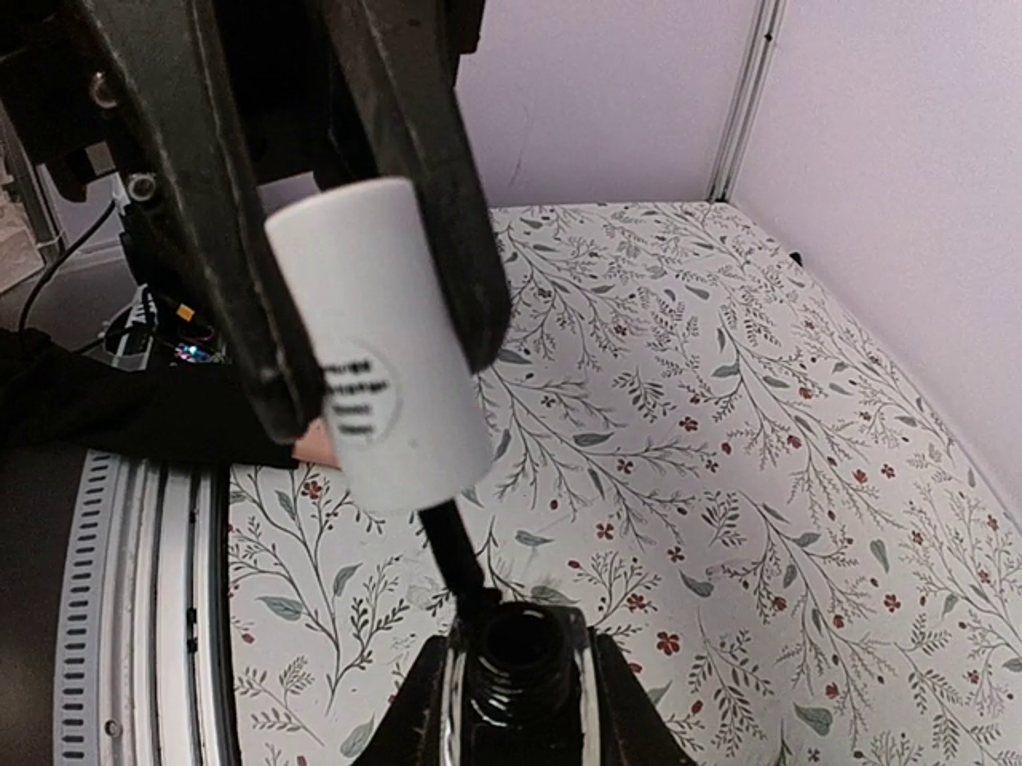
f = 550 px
### real length of the white cylindrical cap? Report lengths in centimeters.
~3.0 cm

